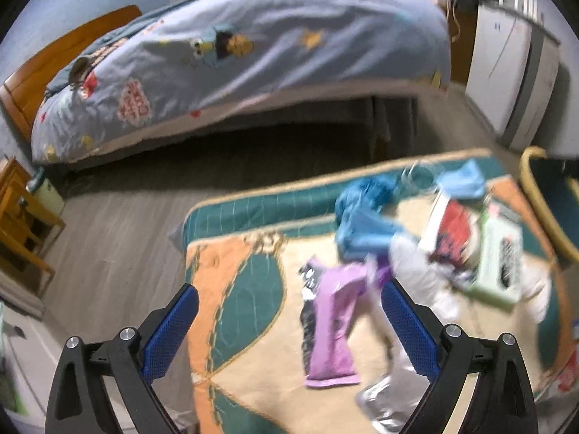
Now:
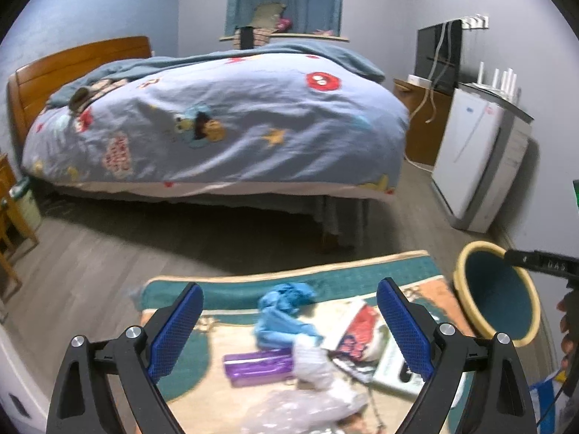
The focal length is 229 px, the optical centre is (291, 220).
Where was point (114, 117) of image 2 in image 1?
[121, 68]
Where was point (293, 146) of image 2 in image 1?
[334, 45]
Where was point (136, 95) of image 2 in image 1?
[142, 39]
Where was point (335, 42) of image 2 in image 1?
out of view
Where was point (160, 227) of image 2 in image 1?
[191, 167]
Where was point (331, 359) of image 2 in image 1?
[431, 264]
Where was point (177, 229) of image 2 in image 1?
[210, 165]
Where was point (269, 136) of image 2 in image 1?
[305, 39]
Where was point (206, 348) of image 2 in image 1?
[276, 273]
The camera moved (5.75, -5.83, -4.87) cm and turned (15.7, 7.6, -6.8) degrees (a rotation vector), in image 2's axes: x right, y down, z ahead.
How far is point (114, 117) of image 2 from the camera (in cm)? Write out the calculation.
Match in image 1: (121, 68)
Lens distortion: too large to triangulate
Estimated depth: about 52.4 cm
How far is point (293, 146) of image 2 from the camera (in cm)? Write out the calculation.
Match in image 1: (334, 45)
Lens distortion: too large to triangulate
Estimated depth: about 45.4 cm
